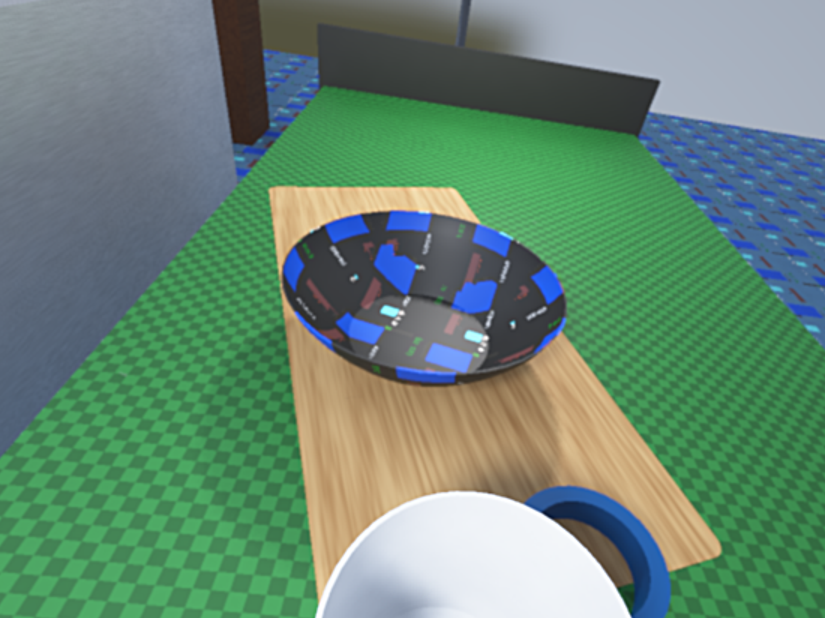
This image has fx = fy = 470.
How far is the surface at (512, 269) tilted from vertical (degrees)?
35
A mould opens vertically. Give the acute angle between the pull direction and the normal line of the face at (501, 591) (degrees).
86
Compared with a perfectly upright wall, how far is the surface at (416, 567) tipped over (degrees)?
3
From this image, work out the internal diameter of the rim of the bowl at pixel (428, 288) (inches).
9.6
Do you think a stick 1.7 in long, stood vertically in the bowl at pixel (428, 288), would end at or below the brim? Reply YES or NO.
YES
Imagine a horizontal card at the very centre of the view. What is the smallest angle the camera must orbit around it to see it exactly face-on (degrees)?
53
